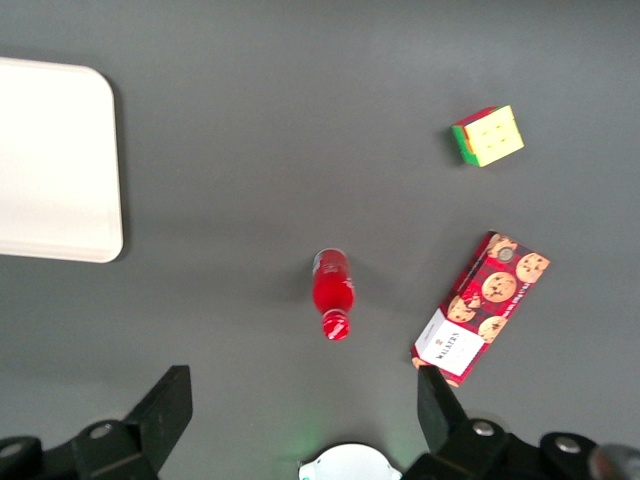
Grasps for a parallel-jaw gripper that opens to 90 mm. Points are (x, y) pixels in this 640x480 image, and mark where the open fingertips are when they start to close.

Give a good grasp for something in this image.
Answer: [[312, 311], [356, 307]]

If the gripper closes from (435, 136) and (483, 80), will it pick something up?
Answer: No

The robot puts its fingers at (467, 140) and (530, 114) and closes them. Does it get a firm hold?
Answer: No

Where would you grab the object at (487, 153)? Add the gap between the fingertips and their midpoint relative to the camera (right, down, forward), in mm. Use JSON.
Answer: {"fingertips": [[474, 169], [494, 100]], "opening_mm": 90, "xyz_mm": [210, -138, 503]}

